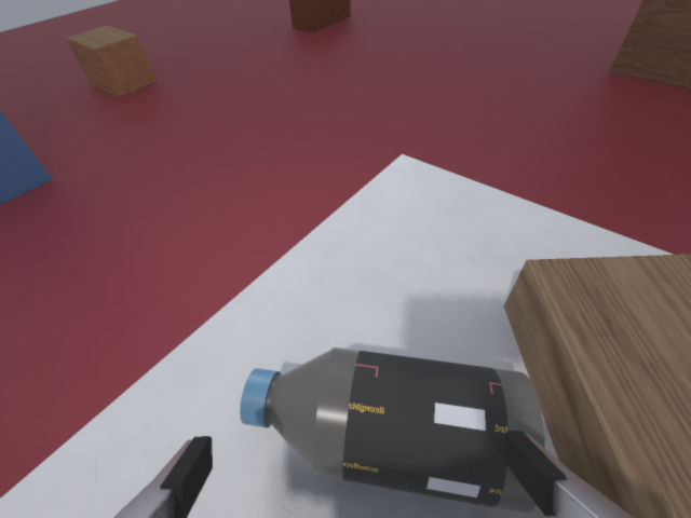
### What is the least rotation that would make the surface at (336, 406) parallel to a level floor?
approximately 18°

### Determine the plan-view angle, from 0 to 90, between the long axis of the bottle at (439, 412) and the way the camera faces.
approximately 78°

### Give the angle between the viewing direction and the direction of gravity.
approximately 42°

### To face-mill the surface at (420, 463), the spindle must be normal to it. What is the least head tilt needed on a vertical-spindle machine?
approximately 50°

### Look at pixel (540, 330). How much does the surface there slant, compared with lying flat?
approximately 90°

